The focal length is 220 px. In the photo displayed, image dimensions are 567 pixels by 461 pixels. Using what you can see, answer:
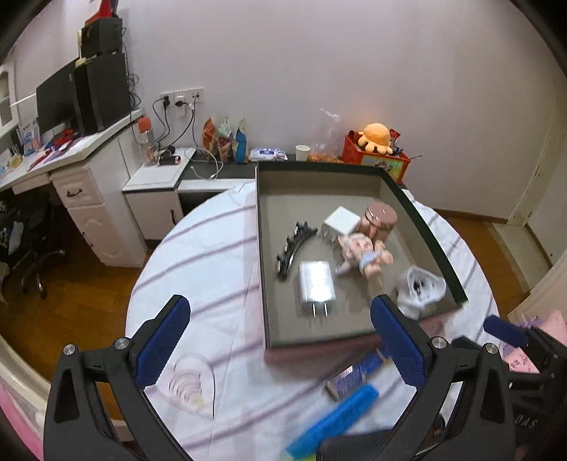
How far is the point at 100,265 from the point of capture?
1027 millimetres

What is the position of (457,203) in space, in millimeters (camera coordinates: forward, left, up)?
(1471, -1621, 269)

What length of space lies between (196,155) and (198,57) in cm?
55.5

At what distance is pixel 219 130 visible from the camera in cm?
93.6

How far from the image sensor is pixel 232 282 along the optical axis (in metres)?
0.250

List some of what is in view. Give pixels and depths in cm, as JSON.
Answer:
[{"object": "black hair clip", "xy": [291, 244], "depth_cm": 27.6}, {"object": "round table", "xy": [219, 254], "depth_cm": 27.6}, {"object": "white charger", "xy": [316, 285], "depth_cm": 22.7}, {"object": "shallow dark-rimmed box", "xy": [421, 226], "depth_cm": 27.1}]

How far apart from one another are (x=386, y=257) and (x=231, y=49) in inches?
43.66

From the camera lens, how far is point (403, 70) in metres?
0.790

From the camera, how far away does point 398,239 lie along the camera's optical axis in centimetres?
31.4

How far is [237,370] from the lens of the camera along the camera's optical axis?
17.8cm

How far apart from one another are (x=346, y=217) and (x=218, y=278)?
0.633 feet

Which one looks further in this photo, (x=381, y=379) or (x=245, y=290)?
(x=245, y=290)

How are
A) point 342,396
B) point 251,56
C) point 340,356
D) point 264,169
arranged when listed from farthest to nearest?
point 251,56, point 264,169, point 340,356, point 342,396

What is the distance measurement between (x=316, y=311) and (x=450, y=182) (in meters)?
1.791

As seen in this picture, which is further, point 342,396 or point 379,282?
point 379,282

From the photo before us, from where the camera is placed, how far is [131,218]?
951 millimetres

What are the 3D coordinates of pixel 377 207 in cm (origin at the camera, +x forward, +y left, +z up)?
(27.8, -13.6, 3.6)

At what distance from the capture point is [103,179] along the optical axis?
27.35 inches
